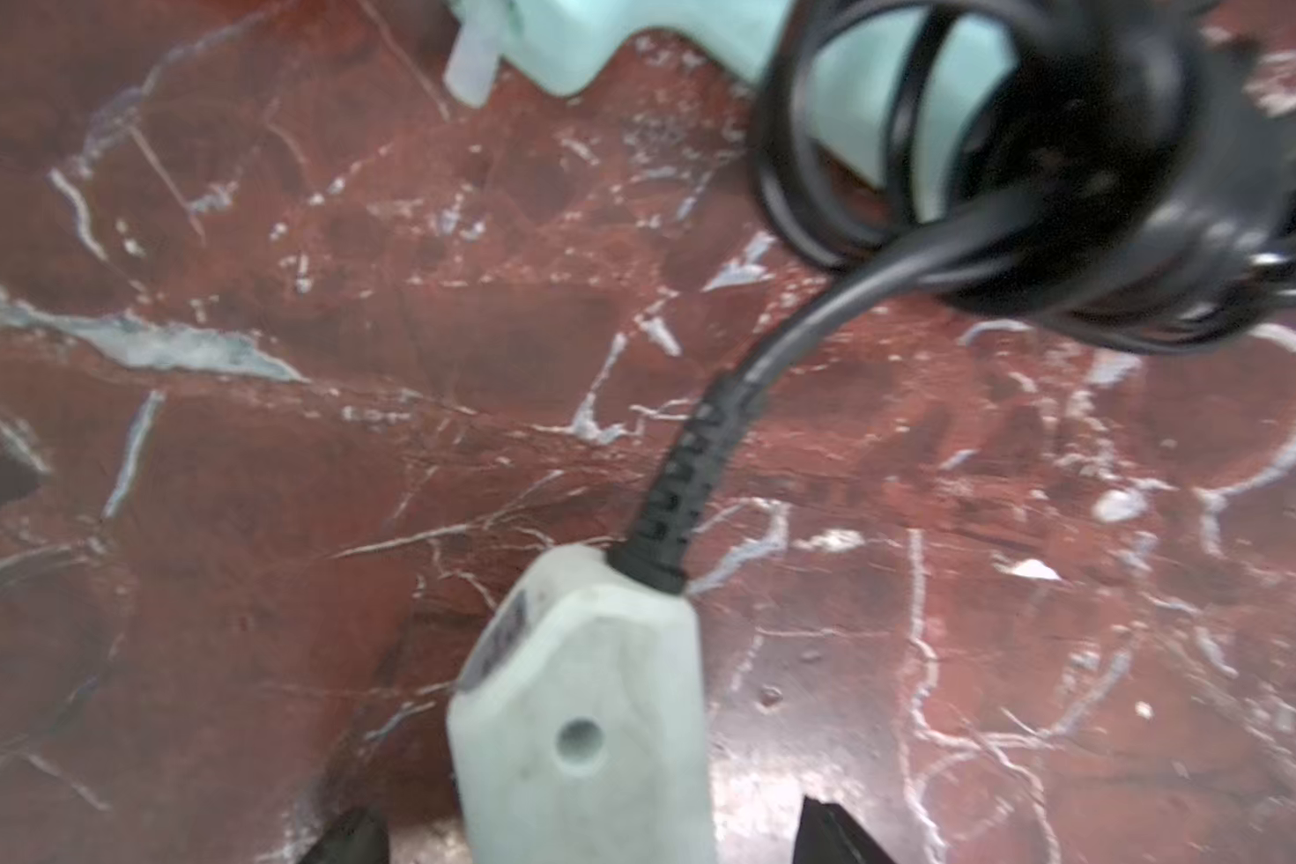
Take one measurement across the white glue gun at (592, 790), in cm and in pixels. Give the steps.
Real span ≈ 3.2 cm
Endpoints: (460, 803), (709, 779)
Span in pixels = √((709 − 460)² + (803 − 779)²) = 250 px
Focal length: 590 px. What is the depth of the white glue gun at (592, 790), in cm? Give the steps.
Distance from the camera = focal length × real span / span in pixels = 590 × 3.2 / 250 = 7.6 cm
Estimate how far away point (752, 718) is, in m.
0.126
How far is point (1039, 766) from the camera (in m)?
0.139
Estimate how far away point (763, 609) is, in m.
0.125
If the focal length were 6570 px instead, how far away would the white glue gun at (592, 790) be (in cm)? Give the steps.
Distance from the camera = focal length × real span / span in pixels = 6570 × 3.2 / 250 = 84.1 cm
